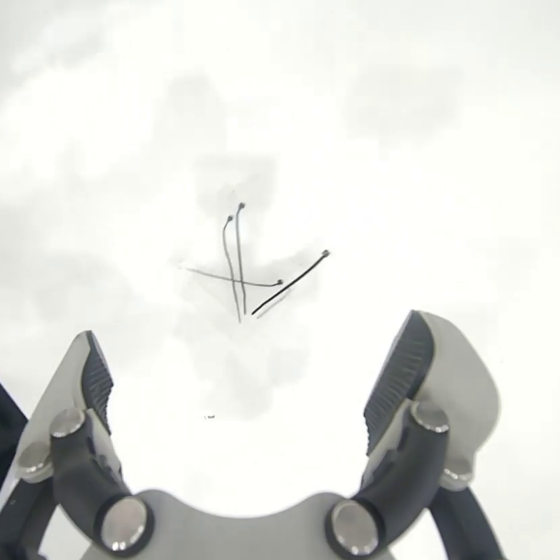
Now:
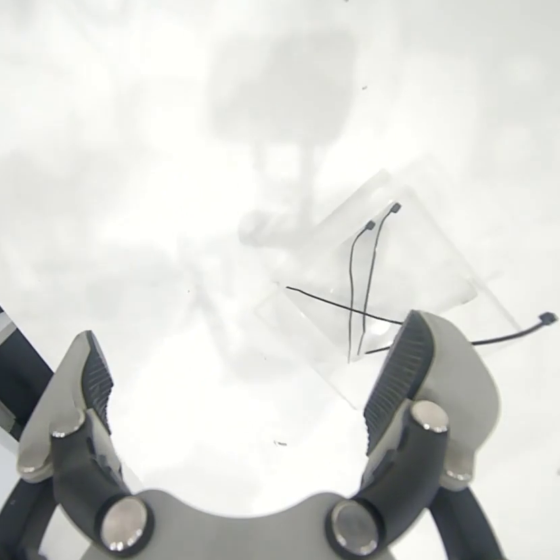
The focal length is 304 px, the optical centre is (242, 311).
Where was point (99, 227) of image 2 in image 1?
[47, 244]
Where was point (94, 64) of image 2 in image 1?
[45, 135]
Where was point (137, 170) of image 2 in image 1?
[76, 200]
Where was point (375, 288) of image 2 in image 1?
[248, 267]
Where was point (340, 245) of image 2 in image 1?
[220, 239]
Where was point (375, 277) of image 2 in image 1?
[246, 259]
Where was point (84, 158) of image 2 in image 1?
[36, 194]
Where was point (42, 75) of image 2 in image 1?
[8, 142]
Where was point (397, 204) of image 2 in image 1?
[248, 209]
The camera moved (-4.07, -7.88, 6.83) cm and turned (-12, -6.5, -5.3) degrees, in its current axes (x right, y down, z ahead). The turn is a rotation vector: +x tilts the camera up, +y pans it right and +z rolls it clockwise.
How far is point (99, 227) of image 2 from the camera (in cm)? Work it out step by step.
Match in image 1: (47, 244)
Lens distortion: small
Without the rotation = (47, 244) rotated by (12, 6.5, 5.3) degrees = (90, 163)
Shift in y = 163 − 227 = -64 px
Pixels from centre = 163 − 311 = -148 px
Depth = (focal length × move down − pixels from centre × move ahead) / shift = (304 × (-7.88) − (-148) × 6.83) / (-64) = (-2395.52 − (-1010.84)) / (-64) = -1384.68 / (-64) = 21.6 cm
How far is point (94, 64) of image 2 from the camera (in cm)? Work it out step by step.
Match in image 1: (45, 135)
Lens distortion: small
Without the rotation = (45, 135) rotated by (12, 6.5, 5.3) degrees = (85, 34)
Shift in y = 34 − 64 = -30 px
Pixels from centre = 34 − 311 = -277 px
Depth = (focal length × move down − pixels from centre × move ahead) / shift = (304 × (-7.88) − (-277) × 6.83) / (-30) = (-2395.52 − (-1891.91)) / (-30) = -503.61 / (-30) = 16.8 cm
